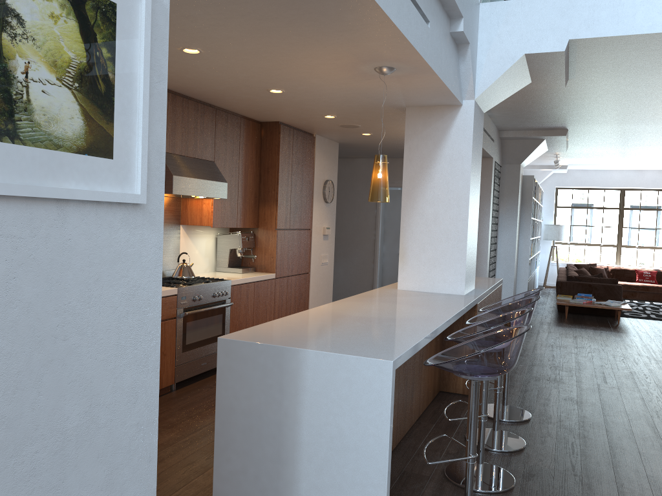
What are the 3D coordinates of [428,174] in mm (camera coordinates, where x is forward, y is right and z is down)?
(5066, 860, -654)

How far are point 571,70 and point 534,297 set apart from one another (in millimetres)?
2738

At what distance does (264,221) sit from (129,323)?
4993 millimetres

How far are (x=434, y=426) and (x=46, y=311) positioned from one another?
354cm

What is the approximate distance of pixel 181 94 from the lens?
16.3ft

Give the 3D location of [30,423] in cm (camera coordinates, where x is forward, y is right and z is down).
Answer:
(106, -55, 32)

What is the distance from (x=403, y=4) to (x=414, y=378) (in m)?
2.48

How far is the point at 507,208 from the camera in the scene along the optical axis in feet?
32.1

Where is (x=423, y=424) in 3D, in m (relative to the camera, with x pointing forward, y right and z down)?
(4.18, 0.68, 1.29)

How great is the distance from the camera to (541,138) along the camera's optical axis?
9.12 metres

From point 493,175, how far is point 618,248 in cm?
739

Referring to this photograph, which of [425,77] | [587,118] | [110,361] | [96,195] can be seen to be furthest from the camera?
[587,118]

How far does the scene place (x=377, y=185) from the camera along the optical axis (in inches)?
152

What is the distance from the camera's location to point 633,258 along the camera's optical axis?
1432 centimetres

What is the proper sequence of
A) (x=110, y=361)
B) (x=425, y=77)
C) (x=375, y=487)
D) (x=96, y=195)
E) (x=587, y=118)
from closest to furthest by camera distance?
(x=96, y=195) → (x=110, y=361) → (x=375, y=487) → (x=425, y=77) → (x=587, y=118)

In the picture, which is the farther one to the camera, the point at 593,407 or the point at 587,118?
the point at 587,118

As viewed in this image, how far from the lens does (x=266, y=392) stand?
274 cm

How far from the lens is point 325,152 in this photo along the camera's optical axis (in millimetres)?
7283

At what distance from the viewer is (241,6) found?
2.84 meters

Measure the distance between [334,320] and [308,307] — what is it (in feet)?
12.0

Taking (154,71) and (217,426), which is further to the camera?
(217,426)

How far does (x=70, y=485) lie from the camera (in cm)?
115

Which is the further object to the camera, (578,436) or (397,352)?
(578,436)
